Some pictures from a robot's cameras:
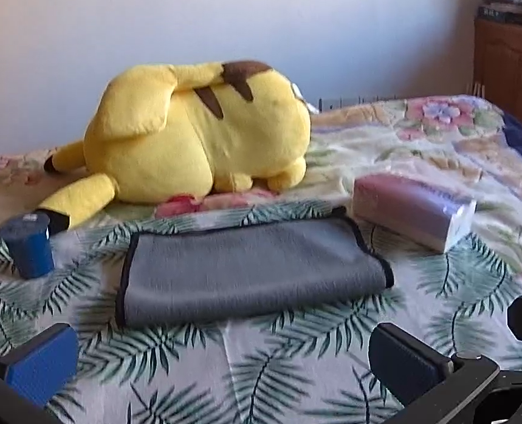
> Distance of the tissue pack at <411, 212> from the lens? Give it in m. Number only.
0.565
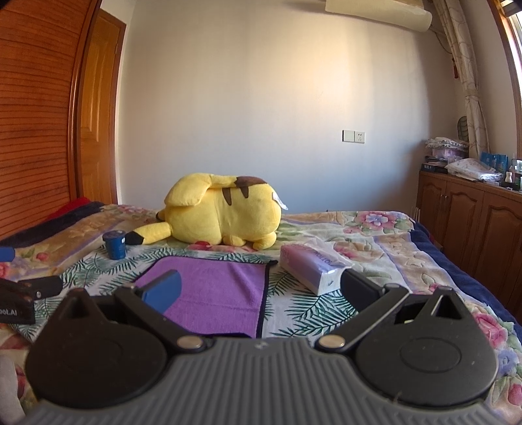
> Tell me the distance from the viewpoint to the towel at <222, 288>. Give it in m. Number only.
0.472
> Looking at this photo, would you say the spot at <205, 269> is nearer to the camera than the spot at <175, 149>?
Yes.
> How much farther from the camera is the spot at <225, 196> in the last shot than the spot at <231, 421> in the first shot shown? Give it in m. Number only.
0.422
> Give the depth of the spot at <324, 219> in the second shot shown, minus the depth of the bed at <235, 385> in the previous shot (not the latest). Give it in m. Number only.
0.613
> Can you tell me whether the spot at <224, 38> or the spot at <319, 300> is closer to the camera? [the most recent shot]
spot at <319, 300>
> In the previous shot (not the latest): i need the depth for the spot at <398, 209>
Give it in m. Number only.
0.579
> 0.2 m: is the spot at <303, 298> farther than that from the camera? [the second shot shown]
Yes.
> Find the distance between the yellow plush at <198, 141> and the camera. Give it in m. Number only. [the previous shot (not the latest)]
0.724
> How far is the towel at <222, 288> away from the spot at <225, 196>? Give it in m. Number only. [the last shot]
0.356
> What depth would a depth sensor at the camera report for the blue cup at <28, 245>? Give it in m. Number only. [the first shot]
0.495
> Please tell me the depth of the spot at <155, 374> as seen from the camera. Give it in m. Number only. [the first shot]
0.385
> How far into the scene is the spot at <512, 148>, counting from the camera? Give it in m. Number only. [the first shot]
0.923
